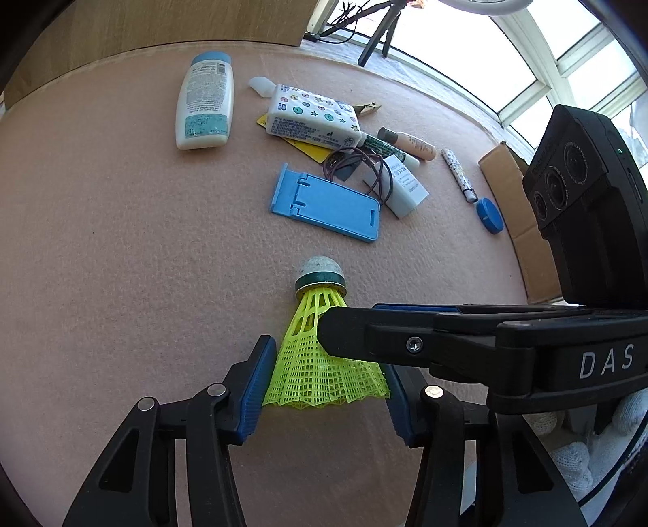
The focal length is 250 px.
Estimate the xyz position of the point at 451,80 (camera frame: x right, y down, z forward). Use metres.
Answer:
(0.410, -0.634, 0.542)

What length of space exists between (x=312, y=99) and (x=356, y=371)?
199 millimetres

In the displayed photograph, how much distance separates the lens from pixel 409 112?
0.296m

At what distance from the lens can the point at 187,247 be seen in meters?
0.124

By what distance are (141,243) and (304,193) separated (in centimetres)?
10.8

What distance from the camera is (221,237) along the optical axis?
0.441 feet

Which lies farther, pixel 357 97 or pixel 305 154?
pixel 357 97

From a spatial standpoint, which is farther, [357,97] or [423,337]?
[357,97]

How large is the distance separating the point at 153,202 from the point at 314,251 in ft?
0.359

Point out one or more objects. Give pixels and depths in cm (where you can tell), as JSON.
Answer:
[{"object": "pen", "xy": [457, 172], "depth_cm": 26.7}, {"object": "blue cap", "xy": [490, 214], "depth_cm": 25.9}, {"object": "wood panel", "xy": [161, 24]}]

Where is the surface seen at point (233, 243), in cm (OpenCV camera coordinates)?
(-5.3, -1.9, 13.6)

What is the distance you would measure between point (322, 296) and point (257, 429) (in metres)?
0.077

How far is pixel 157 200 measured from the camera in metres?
0.124

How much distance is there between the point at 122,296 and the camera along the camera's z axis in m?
0.100

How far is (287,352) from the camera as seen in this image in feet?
0.335

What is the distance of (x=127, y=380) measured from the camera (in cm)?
8.8

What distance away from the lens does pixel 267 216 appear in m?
0.151
